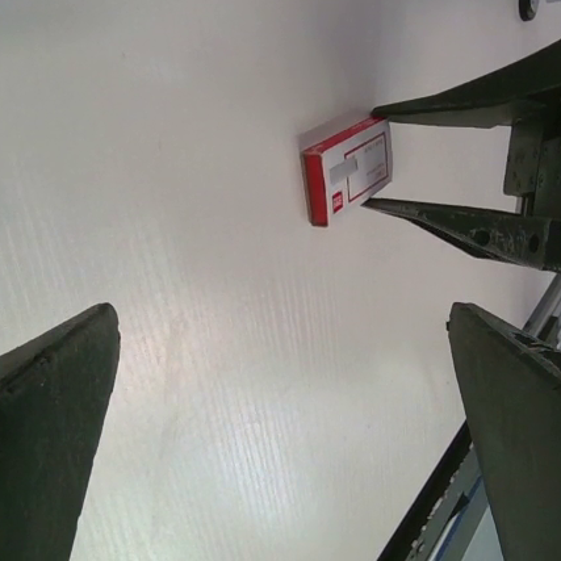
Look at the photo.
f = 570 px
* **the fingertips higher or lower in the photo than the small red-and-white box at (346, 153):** Lower
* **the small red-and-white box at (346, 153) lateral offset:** Right by 3.1 centimeters
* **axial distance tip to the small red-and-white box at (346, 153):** 14.1 centimeters
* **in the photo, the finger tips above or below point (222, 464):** Above
